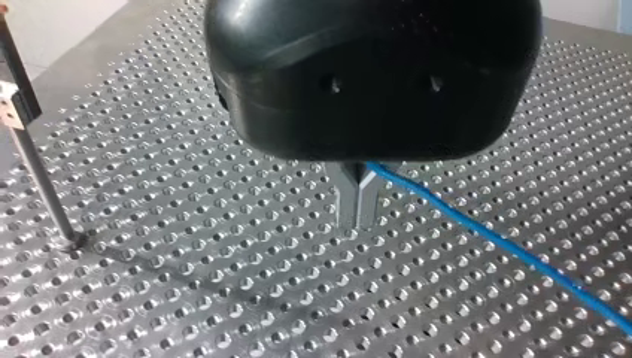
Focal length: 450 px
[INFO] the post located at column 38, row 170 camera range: 25.4 cm
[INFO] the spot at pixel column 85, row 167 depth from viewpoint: 34.9 cm
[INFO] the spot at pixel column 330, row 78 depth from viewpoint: 7.9 cm
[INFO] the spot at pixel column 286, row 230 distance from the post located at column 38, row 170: 15.8 cm
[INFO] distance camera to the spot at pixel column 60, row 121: 38.2 cm
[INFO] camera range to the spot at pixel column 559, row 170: 40.8 cm
